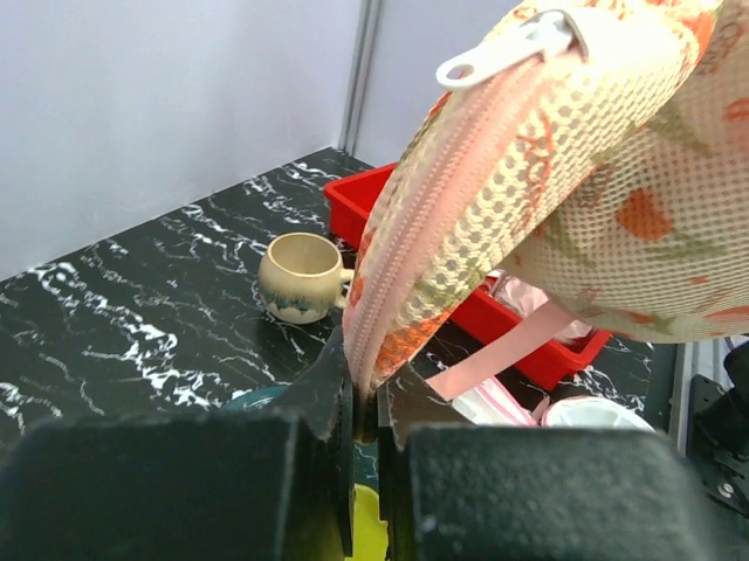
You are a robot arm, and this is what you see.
i wonder if the beige cup @ (308, 262) is wider than 2 inches Yes
Looking at this photo, is the beige cup @ (308, 262) or the bag @ (578, 166) farther from where the picture was taken? The beige cup
Depth estimate for the zipper @ (497, 98), please. 3.4 inches
How far is the zipper @ (497, 98) to the bag @ (578, 166)? 0.9 inches
